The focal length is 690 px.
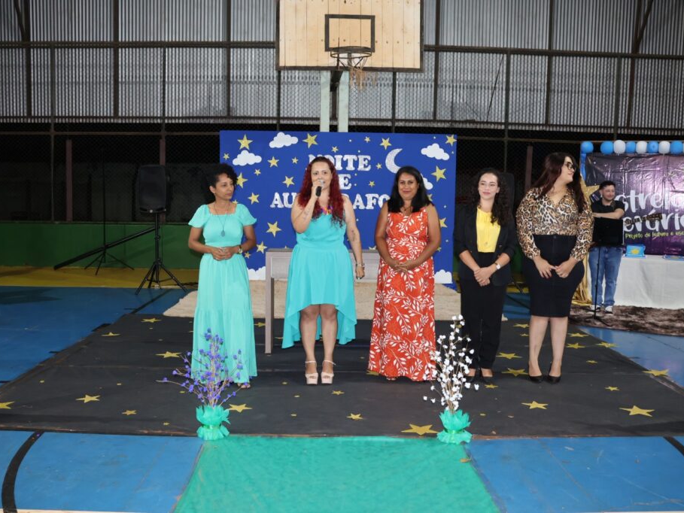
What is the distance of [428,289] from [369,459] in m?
1.61

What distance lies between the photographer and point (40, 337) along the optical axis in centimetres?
611

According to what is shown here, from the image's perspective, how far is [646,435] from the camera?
12.4 ft

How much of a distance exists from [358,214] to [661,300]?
12.0 feet

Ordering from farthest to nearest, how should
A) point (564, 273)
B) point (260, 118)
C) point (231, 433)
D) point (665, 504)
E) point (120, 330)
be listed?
point (260, 118), point (120, 330), point (564, 273), point (231, 433), point (665, 504)

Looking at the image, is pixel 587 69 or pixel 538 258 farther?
pixel 587 69

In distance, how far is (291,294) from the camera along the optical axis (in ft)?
15.1

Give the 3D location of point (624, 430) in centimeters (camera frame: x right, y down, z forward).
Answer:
(158, 97, 385)

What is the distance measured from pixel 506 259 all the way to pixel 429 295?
0.57m

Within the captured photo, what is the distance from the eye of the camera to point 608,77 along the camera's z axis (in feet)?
36.8

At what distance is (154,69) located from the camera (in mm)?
11181

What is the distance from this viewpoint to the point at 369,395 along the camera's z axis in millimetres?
4413

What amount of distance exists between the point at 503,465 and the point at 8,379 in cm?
339

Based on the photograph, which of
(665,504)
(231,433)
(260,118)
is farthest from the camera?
(260,118)

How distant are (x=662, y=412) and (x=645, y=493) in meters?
1.29

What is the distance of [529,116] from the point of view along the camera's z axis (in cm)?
1116

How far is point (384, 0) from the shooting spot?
775 cm

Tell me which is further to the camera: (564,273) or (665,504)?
(564,273)

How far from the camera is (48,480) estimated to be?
3.05m

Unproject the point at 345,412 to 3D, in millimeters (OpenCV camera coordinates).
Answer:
(22, 917, 4036)

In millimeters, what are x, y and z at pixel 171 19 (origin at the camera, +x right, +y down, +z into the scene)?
(-2798, -3876, 11216)

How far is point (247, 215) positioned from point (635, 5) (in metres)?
9.49
